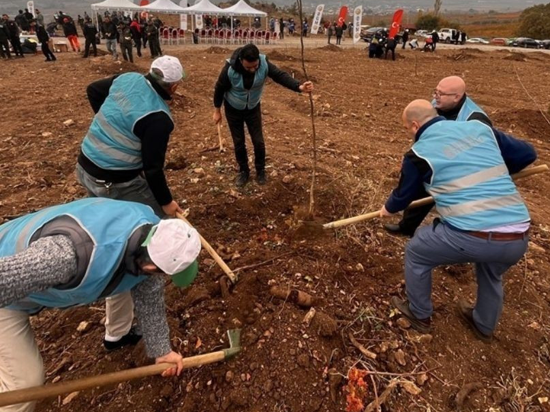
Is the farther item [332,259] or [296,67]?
[296,67]

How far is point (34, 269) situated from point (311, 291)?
2020mm

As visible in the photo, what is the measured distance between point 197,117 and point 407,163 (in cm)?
590

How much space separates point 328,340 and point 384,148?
4617 mm

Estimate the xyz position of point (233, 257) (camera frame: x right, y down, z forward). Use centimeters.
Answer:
(-37, 48, 344)

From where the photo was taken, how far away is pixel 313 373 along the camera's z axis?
241 cm

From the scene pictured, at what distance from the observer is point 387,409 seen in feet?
7.35

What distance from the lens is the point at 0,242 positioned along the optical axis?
167 centimetres

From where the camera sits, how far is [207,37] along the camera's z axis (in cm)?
2222

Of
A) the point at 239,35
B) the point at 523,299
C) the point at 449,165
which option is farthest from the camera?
the point at 239,35

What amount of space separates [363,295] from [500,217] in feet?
4.06

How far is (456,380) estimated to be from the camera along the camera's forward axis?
93.5 inches

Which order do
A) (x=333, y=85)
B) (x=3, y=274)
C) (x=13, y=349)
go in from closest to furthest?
1. (x=3, y=274)
2. (x=13, y=349)
3. (x=333, y=85)

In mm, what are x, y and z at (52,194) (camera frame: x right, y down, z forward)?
(-2622, -134, 4584)

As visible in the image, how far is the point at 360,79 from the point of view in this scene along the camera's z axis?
41.9 feet

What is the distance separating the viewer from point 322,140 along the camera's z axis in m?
6.38

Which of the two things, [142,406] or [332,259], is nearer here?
[142,406]

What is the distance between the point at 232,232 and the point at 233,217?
0.24 meters

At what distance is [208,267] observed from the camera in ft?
10.9

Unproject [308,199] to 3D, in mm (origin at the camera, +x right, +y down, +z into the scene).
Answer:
(398, -70, 4307)

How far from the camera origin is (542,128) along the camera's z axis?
778cm

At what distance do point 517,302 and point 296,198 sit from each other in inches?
95.2

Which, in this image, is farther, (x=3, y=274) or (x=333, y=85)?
(x=333, y=85)
